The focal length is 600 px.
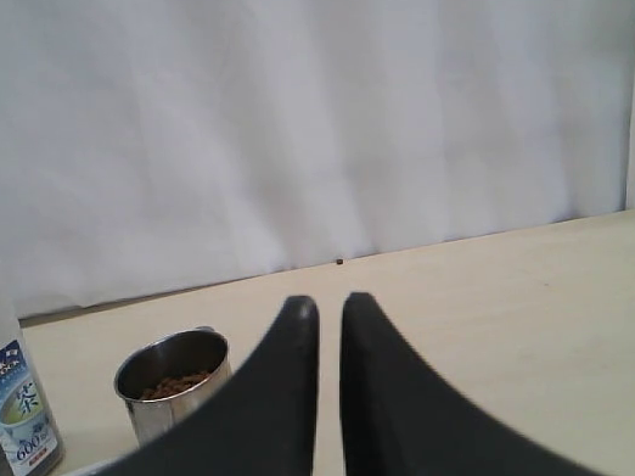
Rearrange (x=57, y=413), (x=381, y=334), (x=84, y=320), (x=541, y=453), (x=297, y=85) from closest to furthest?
(x=541, y=453) < (x=381, y=334) < (x=57, y=413) < (x=297, y=85) < (x=84, y=320)

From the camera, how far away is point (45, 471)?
1.543ft

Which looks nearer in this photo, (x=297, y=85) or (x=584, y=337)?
(x=584, y=337)

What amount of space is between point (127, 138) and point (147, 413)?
34.8 cm

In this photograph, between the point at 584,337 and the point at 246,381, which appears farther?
the point at 584,337

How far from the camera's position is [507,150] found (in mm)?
680

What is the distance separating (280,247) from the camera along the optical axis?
72.1 cm

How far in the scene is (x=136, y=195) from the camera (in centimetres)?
68.4

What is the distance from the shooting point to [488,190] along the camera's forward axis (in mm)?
700

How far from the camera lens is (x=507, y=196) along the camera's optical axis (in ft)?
2.313

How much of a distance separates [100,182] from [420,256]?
375 millimetres

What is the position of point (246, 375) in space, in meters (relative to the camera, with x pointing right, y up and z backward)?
(-0.010, -0.019, -0.084)

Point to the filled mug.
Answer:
(173, 385)

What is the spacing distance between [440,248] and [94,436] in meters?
0.415

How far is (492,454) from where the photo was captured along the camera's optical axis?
0.064 meters

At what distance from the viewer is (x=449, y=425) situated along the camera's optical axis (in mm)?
72

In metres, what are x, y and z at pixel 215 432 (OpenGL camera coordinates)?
(-0.011, -0.022, -0.068)

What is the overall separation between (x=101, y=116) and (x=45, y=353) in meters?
0.265
